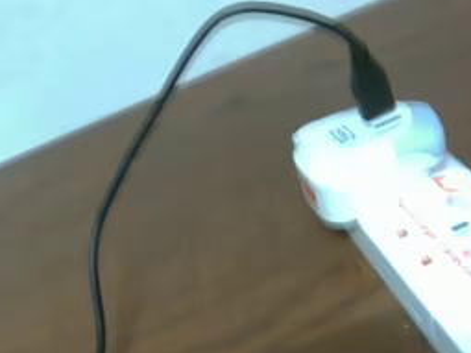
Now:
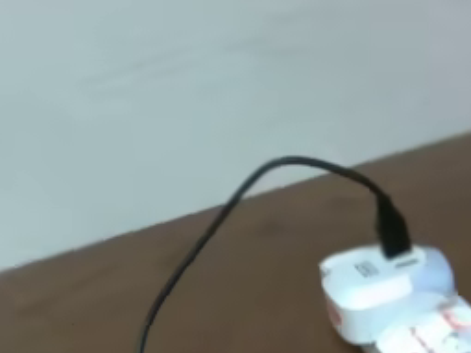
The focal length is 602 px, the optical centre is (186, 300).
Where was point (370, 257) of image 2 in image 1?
[347, 121]
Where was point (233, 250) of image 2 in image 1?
[198, 132]
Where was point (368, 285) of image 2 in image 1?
[345, 154]
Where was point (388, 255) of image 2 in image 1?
[368, 117]
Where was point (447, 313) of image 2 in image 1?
[439, 176]
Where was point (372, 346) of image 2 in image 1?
[354, 224]
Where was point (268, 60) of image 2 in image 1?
out of view
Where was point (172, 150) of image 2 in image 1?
[119, 24]
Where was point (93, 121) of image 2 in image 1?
out of view
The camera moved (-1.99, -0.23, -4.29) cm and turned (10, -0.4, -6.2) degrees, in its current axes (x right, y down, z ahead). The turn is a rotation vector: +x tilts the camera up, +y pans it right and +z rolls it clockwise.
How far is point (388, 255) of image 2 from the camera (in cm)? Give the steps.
Same point in image 1: (368, 117)
Lens distortion: small
With the camera's turn undone = (368, 117) rotated by (-10, 0.4, 6.2) degrees = (379, 247)
Shift in x = 379 − 388 = -9 px, too small to triangulate
Depth ≈ 34.3 cm
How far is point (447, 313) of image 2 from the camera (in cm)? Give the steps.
Same point in image 1: (439, 176)
Lens distortion: small
With the camera's turn undone = (439, 176) rotated by (-10, 0.4, 6.2) degrees = (446, 310)
Shift in y = 310 − 313 = -3 px, too small to triangulate
Depth ≈ 34.1 cm
